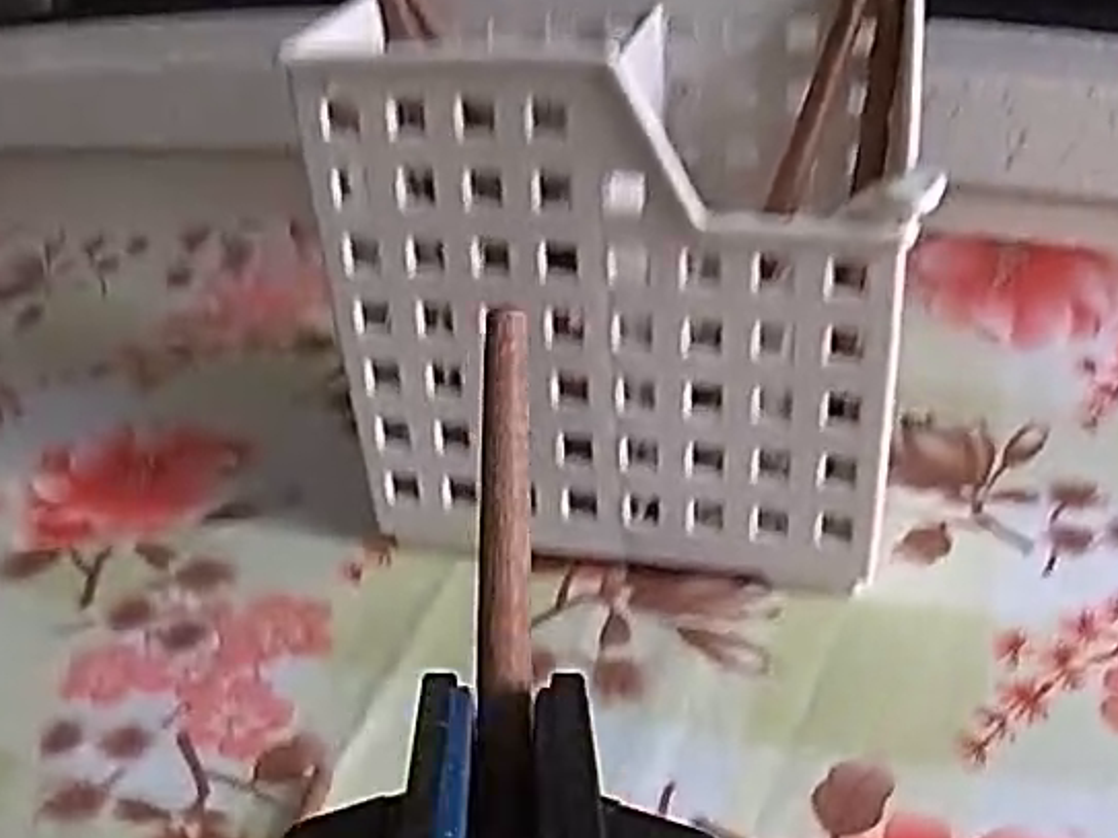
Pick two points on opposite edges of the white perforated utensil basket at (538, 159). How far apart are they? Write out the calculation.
Real size ≈ 14.1 cm
Opposite edges: (329, 275), (904, 281)
Apparent size = √((904 − 329)² + (281 − 275)²) = 575 px
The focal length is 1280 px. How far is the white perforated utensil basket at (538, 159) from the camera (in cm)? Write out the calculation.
Distance from the camera = focal length × real size / apparent size = 1280 × 14.1 / 575 = 31.4 cm
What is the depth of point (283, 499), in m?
0.396
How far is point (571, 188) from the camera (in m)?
0.287
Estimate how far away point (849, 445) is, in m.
0.303
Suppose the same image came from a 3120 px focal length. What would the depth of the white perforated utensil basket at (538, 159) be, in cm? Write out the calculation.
Distance from the camera = focal length × real size / apparent size = 3120 × 14.1 / 575 = 76.5 cm
